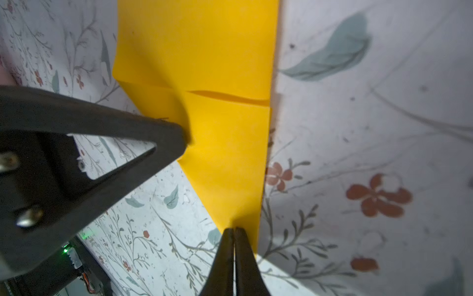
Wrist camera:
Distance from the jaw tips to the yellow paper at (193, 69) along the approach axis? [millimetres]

I'd say 27 mm.

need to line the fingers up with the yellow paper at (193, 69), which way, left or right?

Left.

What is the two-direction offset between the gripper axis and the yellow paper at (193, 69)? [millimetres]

Move 20 mm left and 81 mm up.

